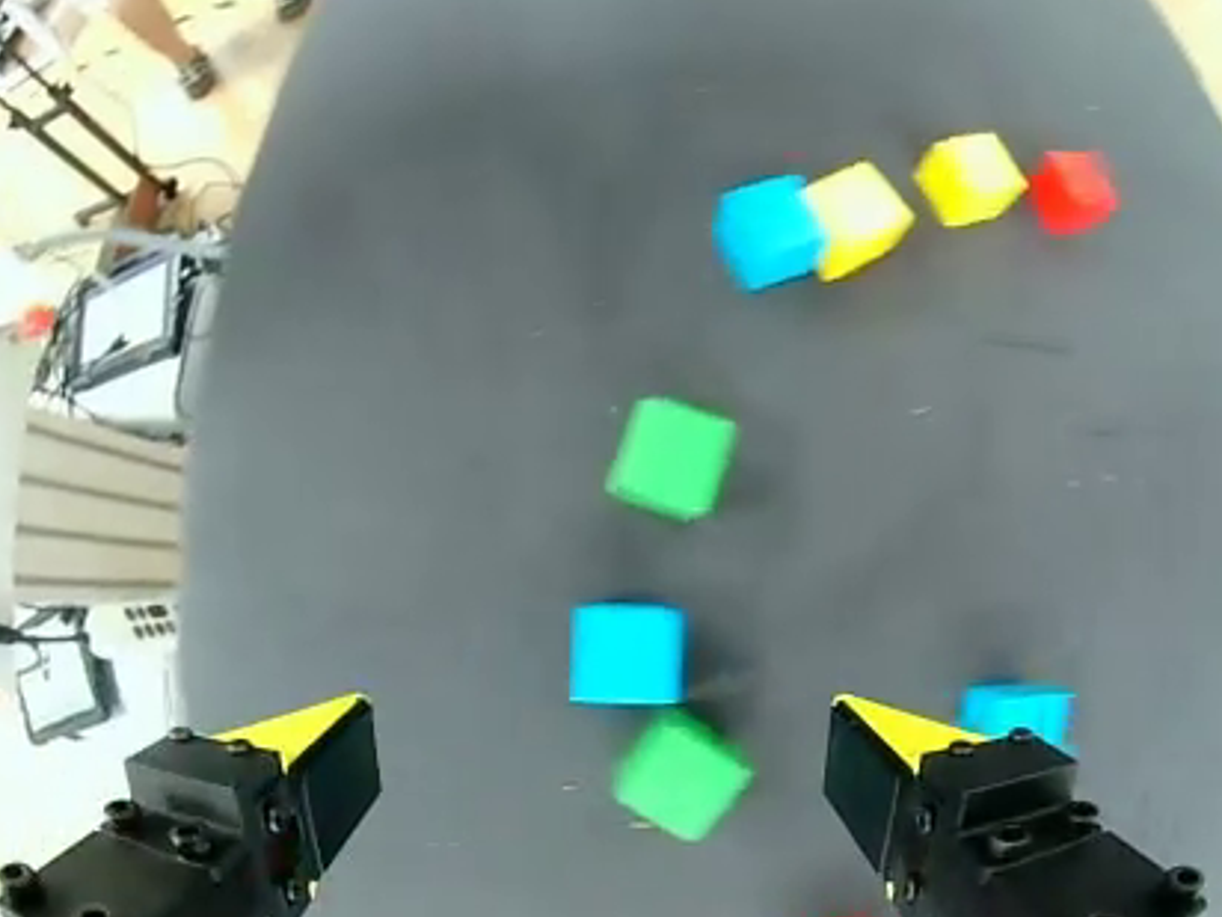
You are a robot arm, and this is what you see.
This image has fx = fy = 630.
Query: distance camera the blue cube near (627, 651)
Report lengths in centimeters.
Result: About 18.2 cm.
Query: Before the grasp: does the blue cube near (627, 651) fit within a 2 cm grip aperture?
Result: Nope.
